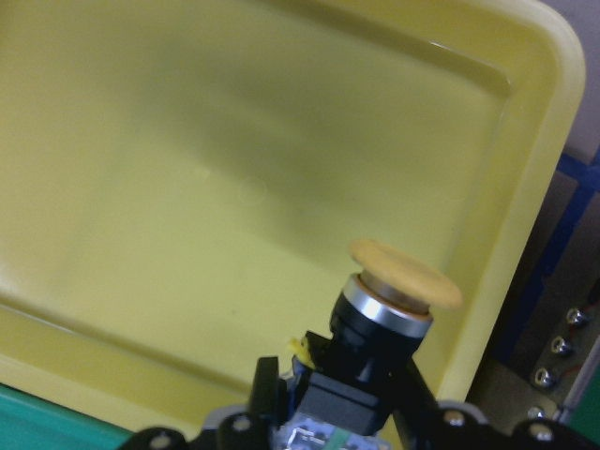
Checking the spot at <38, 355> against the spot at <330, 393>, the farther from the camera turns out to be the spot at <38, 355>.
The distance between the lens and the spot at <336, 175> is 23.7 centimetres.
The spot at <372, 98> and the spot at <336, 175> are 4.6 centimetres apart.
Measured from the camera, the spot at <315, 35> is 23.3 centimetres away.
The camera sees the spot at <372, 98> at a depth of 23.5 centimetres.
